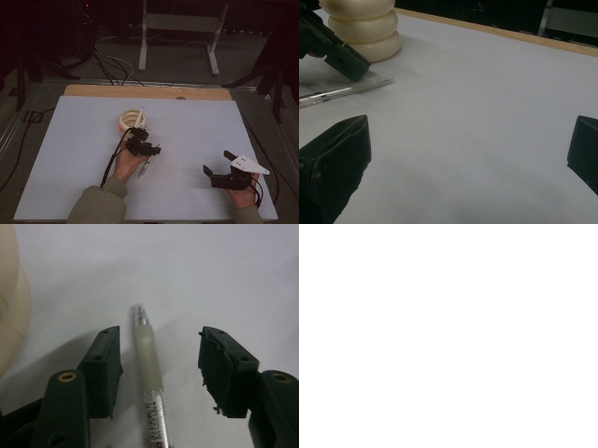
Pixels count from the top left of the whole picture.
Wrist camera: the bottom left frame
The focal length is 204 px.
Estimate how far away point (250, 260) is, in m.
0.199
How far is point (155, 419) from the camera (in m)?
0.107
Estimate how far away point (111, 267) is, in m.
0.138
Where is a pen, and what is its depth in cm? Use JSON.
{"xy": [149, 378], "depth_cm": 11.3}
